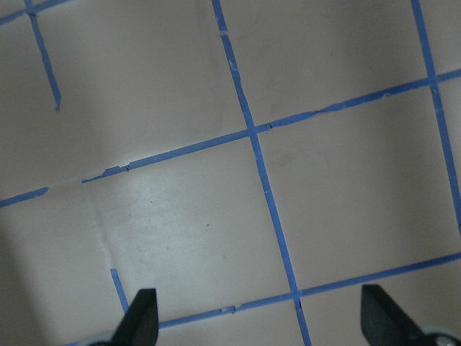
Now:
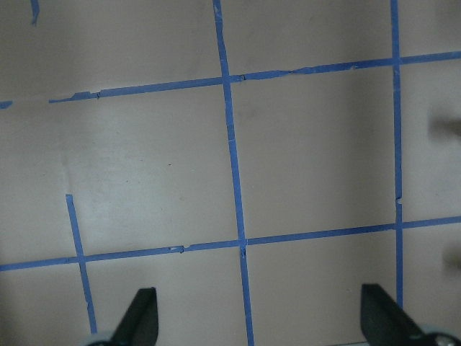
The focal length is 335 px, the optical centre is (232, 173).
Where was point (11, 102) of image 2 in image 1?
[47, 188]
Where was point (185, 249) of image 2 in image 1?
[237, 309]
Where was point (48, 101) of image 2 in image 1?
[81, 181]
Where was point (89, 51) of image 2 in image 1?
[113, 127]
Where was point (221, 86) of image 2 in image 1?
[248, 138]
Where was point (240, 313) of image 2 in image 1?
out of view
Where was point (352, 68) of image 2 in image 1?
[384, 95]
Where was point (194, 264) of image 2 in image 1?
[249, 324]
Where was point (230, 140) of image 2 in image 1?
[266, 191]
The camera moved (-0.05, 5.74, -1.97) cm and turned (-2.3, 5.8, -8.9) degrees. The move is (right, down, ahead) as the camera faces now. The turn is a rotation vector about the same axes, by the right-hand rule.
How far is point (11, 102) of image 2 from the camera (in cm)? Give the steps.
Match in image 1: (47, 188)
Lens distortion: small
Corrected for the turn = (47, 188) rotated by (2.3, -5.8, 8.9) degrees = (1, 142)
Disparity in y = 142 - 102 = 40 px
Pixels from centre = 142 - 173 = -31 px
Depth = (focal length * move down - pixels from centre * move ahead) / disparity = (335 * 5.74 - (-31) * (-1.97)) / 40 = (1922.9 - 61.07) / 40 = 1861.83 / 40 = 46.5 cm
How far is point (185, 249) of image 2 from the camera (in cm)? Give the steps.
Match in image 1: (237, 309)
Lens distortion: small
Corrected for the turn = (237, 309) rotated by (2.3, -5.8, 8.9) degrees = (183, 291)
Disparity in y = 291 - 249 = 42 px
Pixels from centre = 291 - 173 = 118 px
Depth = (focal length * move down - pixels from centre * move ahead) / disparity = (335 * 5.74 - 118 * (-1.97)) / 42 = (1922.9 - (-232.46)) / 42 = 2155.36 / 42 = 51.3 cm
